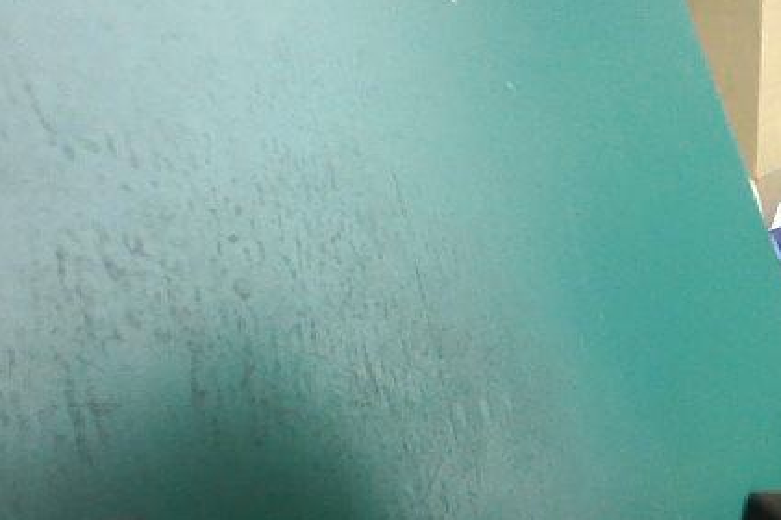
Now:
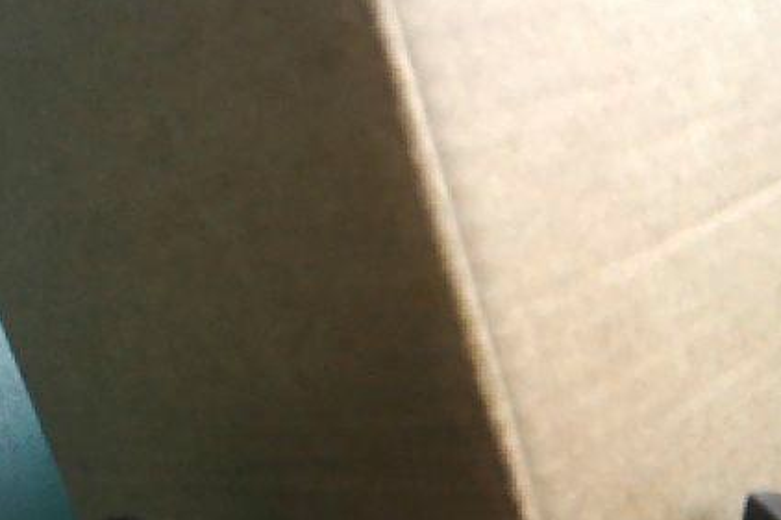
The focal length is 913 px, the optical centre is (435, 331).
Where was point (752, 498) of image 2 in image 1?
on the gripper
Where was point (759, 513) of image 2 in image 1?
on the gripper
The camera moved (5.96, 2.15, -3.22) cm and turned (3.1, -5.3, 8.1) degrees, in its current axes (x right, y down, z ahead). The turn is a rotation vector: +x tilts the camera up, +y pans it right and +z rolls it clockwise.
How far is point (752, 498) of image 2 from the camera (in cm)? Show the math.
Same point in image 1: it moves with the camera, so can't triangulate
Depth ≈ 11.4 cm
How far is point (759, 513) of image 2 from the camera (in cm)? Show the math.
Same point in image 1: it moves with the camera, so can't triangulate
Depth ≈ 11.1 cm
